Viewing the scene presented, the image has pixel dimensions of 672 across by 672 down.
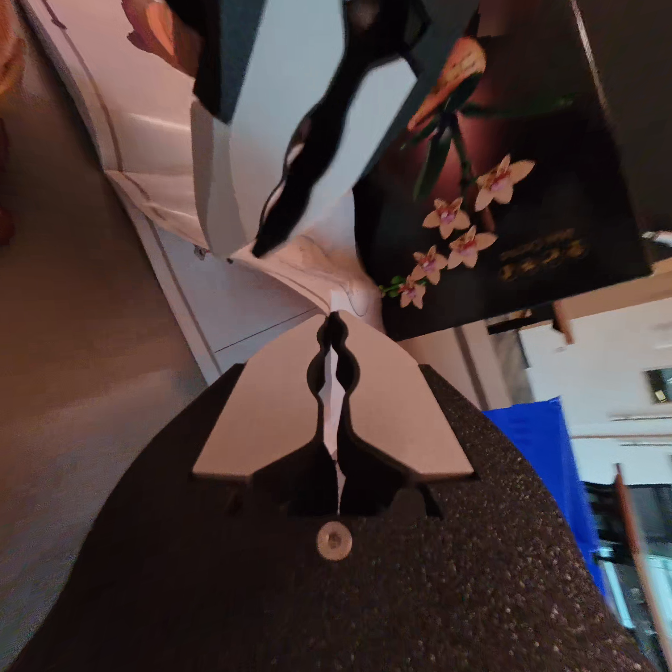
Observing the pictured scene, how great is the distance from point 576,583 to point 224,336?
0.531 feet

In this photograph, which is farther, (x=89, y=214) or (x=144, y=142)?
(x=144, y=142)

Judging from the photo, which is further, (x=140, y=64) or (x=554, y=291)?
(x=554, y=291)

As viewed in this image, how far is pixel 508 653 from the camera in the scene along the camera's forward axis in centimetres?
3.8

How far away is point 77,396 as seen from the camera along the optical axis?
113 millimetres

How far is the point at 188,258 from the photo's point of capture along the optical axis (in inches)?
6.30

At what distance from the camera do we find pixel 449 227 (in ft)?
0.786

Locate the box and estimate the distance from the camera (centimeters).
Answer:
[515,217], 21.1 centimeters

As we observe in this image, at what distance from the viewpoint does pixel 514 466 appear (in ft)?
0.212

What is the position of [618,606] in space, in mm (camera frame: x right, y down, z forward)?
(2475, 2381, 2531)

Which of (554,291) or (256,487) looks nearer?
(256,487)

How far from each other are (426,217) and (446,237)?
0.082 feet

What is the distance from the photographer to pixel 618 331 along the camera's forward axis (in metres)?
3.584

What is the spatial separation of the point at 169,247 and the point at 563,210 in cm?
24.4

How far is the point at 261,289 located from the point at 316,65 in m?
0.128

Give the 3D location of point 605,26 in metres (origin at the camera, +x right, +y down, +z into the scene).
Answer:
(0.227, -0.261, 0.249)

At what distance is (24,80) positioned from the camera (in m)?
0.125

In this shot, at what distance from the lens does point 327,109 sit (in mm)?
103
